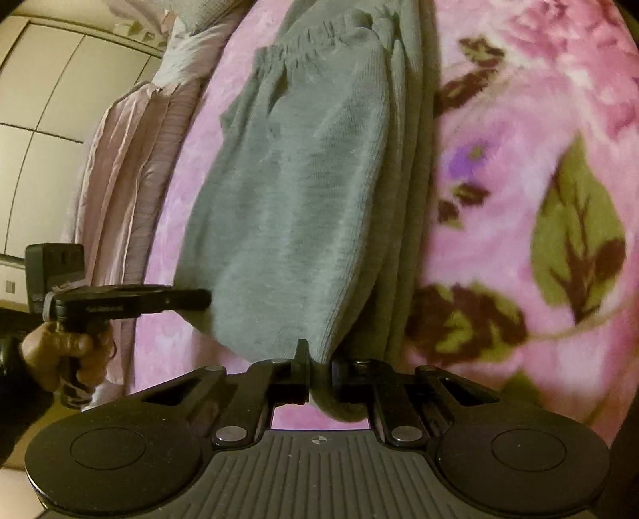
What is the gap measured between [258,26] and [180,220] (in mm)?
437

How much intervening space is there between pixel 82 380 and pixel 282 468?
0.32 m

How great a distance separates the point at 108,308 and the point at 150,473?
257mm

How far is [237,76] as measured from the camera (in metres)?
0.45

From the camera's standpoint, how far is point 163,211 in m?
0.58

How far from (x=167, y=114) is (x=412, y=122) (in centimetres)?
61.5

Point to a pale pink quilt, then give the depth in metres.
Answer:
[127,159], 0.525 metres

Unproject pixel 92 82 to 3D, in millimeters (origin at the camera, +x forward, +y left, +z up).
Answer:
(1153, 1338, 1175)

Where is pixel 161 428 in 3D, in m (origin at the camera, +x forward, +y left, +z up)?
(0.055, 0.034, -0.034)

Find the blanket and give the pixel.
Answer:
[538,168]

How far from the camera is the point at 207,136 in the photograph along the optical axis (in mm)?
480

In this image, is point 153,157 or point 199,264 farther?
point 153,157

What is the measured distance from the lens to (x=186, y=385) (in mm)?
77

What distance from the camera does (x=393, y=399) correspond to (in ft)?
0.23

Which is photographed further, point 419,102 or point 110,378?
point 110,378

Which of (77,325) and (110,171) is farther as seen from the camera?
(110,171)

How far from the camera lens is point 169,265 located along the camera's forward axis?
0.49 m

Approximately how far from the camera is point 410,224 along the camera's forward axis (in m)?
0.15

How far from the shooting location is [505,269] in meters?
0.11
